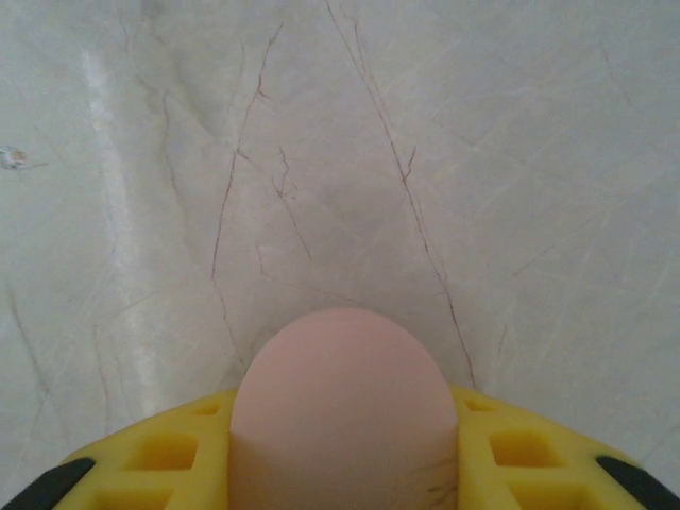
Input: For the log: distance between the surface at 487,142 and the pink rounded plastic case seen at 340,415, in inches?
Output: 2.7 inches
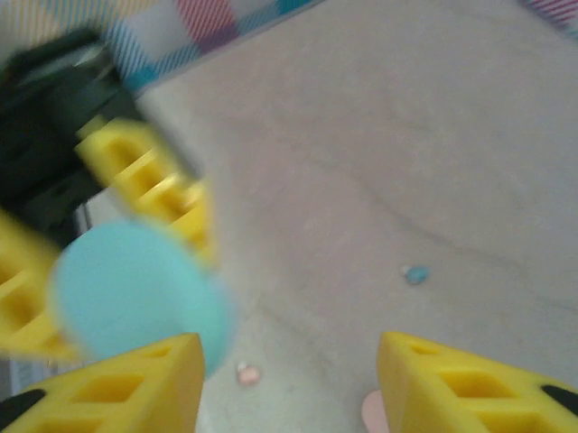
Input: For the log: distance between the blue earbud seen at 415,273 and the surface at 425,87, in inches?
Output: 10.8 inches
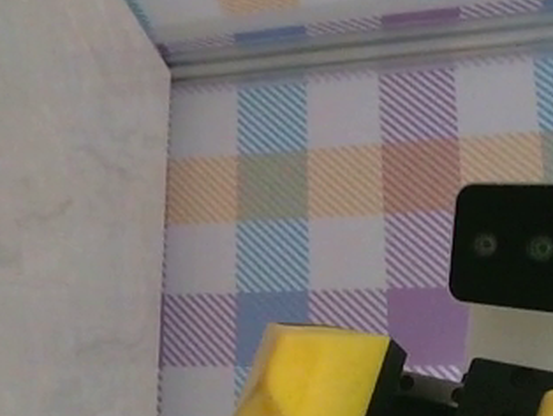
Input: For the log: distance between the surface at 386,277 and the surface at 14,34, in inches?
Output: 19.2 inches
